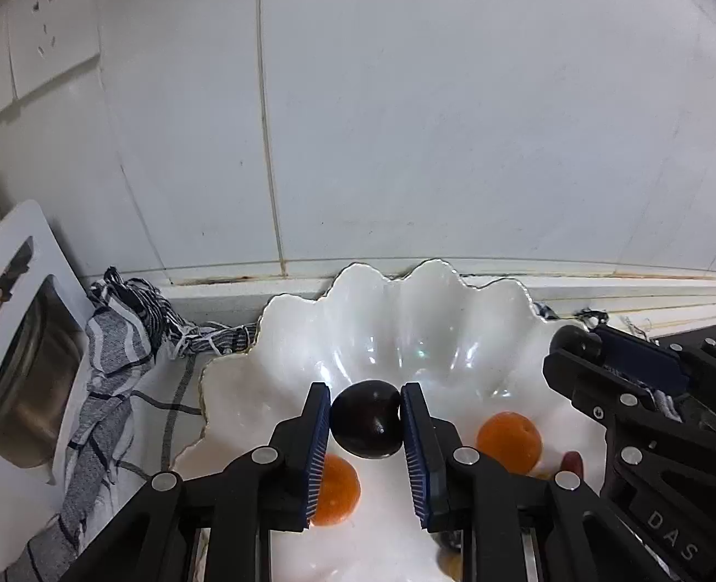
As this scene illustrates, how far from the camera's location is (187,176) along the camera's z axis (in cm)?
20.1

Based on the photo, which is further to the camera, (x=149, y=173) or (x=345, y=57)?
(x=149, y=173)

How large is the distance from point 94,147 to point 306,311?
198mm

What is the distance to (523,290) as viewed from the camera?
0.237 metres

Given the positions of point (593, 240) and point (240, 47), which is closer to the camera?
point (240, 47)

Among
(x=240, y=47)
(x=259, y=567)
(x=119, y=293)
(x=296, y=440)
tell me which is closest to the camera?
(x=259, y=567)

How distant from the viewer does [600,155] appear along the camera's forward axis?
7.90 inches

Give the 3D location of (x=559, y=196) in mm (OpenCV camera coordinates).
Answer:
(162, -78, 230)

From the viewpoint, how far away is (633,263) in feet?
0.943

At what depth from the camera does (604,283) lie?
290 mm

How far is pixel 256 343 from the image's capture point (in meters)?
0.201

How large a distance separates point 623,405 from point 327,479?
0.148 metres

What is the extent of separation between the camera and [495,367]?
9.66 inches

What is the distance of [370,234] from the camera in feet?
0.823

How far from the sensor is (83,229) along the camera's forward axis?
212mm

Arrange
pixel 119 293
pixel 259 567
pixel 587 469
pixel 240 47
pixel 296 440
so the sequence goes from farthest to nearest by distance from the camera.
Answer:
pixel 119 293, pixel 587 469, pixel 240 47, pixel 296 440, pixel 259 567

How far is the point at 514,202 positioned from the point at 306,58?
0.592 ft

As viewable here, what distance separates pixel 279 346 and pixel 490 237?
184mm

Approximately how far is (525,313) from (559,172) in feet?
0.373

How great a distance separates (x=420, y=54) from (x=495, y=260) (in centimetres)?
18.2

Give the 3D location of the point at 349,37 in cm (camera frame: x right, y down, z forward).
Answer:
(-0.5, -14.1, 14.9)

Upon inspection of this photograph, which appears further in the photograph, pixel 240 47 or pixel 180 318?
pixel 180 318

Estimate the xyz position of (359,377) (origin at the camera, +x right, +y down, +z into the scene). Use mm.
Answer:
(1, 62, 238)
